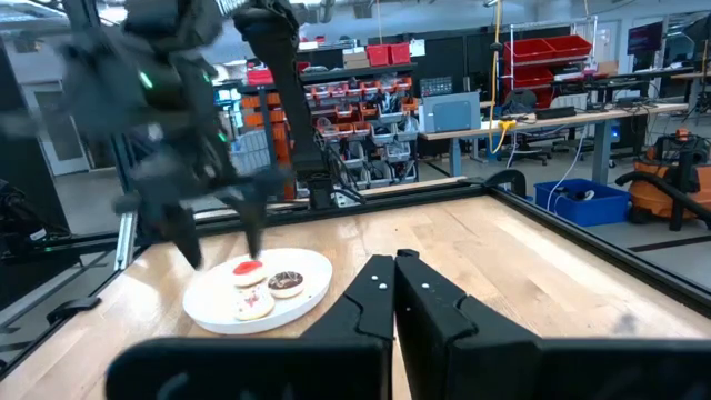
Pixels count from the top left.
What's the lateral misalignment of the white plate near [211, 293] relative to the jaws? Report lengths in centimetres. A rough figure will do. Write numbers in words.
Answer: twenty-one centimetres to the left
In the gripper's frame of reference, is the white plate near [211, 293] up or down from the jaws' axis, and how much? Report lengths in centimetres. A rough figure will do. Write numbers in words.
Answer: twenty-three centimetres down
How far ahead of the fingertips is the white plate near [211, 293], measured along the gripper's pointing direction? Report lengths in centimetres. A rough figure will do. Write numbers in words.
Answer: thirty-one centimetres
